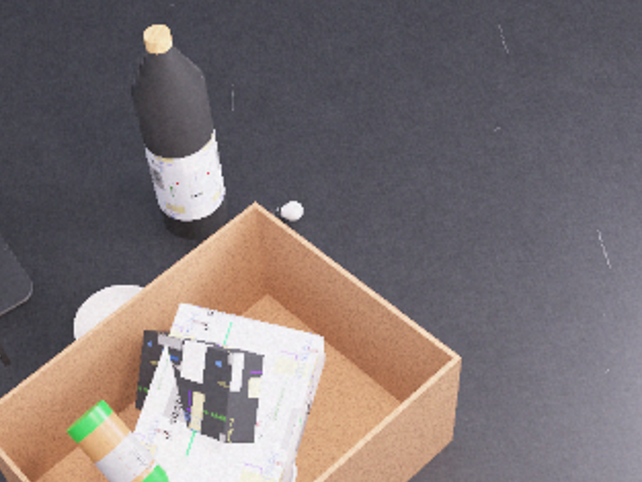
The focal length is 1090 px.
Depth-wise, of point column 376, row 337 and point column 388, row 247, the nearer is point column 376, row 337.
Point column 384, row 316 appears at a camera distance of 1.15 meters.
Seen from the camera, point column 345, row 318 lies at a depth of 1.23 meters.
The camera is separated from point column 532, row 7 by 1.67 meters.
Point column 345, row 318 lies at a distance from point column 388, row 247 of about 0.20 meters.
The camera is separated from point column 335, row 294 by 1.21 meters.
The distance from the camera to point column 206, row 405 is 1.07 meters.
